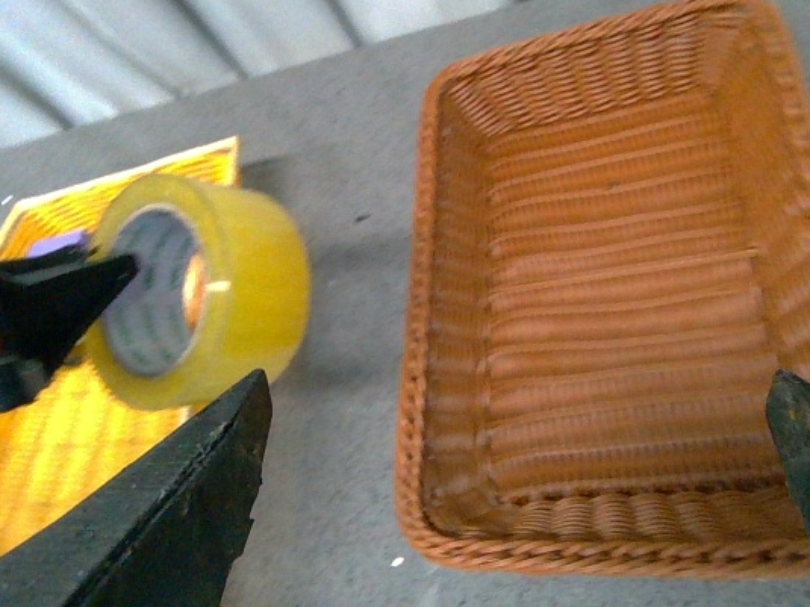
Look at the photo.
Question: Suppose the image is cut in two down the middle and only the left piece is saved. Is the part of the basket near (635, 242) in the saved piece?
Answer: no

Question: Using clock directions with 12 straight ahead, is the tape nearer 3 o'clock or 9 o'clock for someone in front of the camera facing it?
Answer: 3 o'clock

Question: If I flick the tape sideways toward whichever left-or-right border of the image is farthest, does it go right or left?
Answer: right

